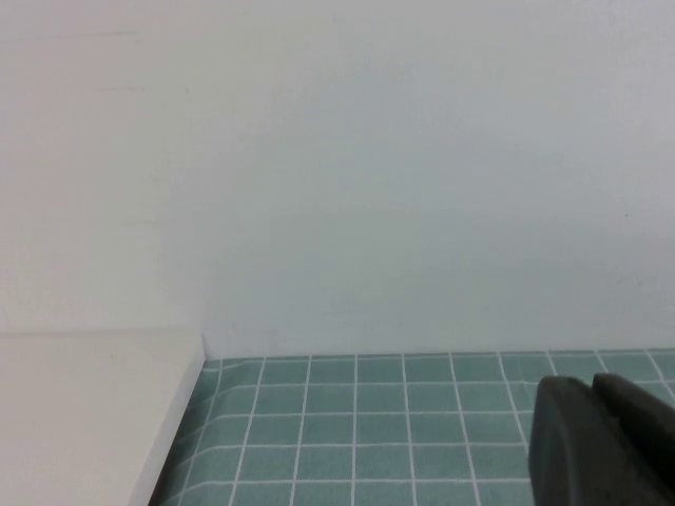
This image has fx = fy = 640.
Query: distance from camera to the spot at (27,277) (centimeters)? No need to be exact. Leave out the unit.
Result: 69
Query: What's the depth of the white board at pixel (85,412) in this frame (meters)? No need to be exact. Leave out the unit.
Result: 0.60
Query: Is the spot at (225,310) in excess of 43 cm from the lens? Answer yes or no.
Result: yes
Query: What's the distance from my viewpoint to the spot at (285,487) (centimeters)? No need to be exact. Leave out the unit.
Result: 55
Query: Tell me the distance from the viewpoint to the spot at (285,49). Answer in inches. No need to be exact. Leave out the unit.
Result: 22
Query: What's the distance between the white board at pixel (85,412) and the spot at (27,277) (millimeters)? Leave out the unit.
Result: 184
